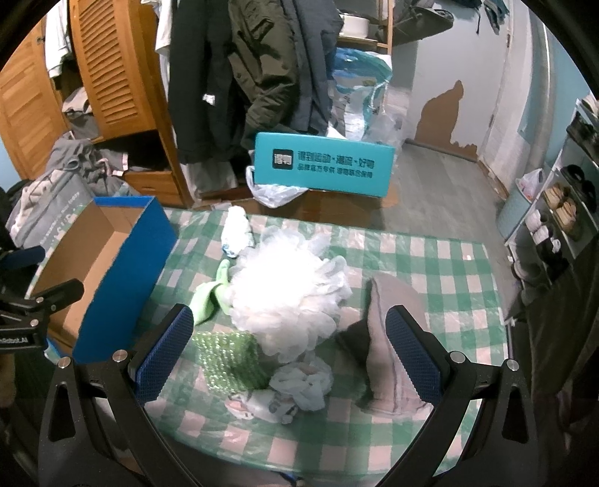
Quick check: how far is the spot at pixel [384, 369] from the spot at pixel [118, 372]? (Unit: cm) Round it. 26 cm or so.
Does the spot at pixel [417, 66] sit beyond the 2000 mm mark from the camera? No
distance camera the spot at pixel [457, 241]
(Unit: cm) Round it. Around 37 cm.
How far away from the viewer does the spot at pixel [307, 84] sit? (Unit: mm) Approximately 464 mm.
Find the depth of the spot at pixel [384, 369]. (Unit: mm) Somewhere near 220 mm.
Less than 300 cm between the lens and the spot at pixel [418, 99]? Yes
